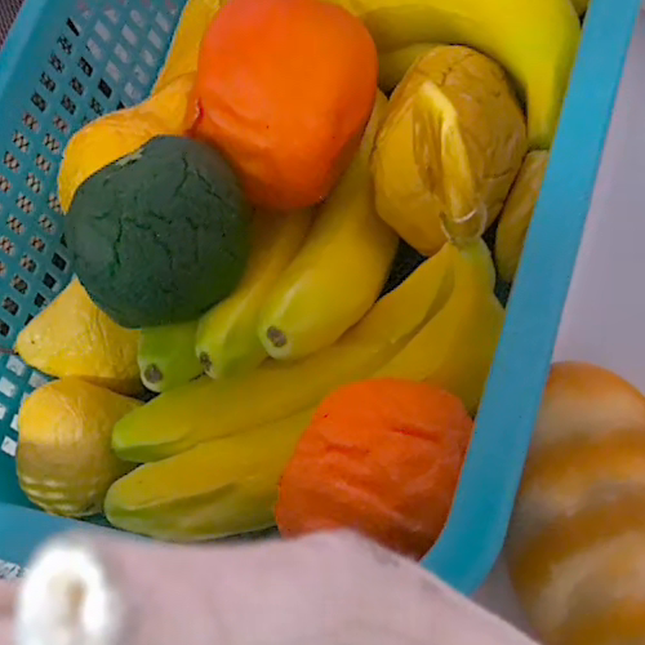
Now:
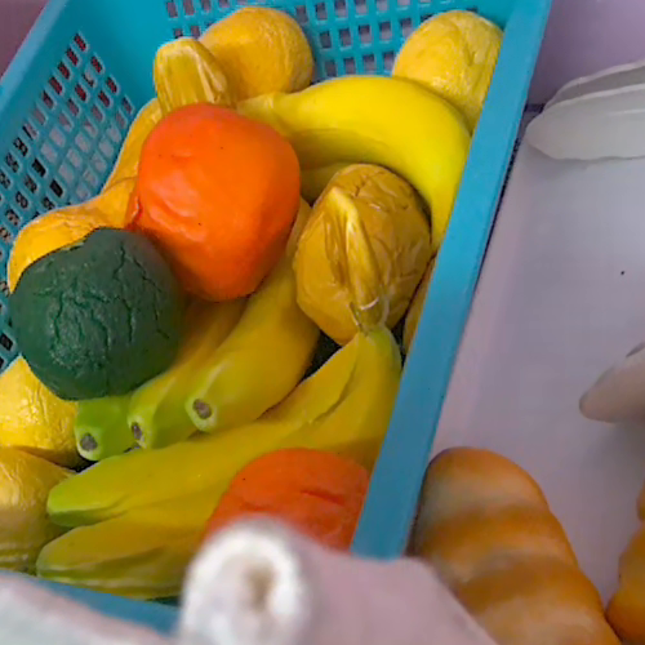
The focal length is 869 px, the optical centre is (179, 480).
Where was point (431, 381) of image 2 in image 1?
[543, 303]
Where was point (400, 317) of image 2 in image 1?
[494, 222]
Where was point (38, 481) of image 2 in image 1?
[101, 414]
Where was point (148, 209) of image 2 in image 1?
[209, 112]
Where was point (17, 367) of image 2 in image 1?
[73, 290]
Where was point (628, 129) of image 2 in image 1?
out of view
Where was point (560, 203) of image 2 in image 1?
out of view
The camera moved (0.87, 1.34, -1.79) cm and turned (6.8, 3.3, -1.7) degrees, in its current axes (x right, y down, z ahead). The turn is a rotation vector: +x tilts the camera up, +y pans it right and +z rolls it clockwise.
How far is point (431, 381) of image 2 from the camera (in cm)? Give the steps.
In image 1: (543, 303)
Lens distortion: small, but non-square pixels can throw off triangulation
Depth by eye ≈ 24.7 cm
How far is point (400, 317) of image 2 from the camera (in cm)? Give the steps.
In image 1: (494, 222)
Lens distortion: small, but non-square pixels can throw off triangulation
Depth by eye ≈ 33.1 cm
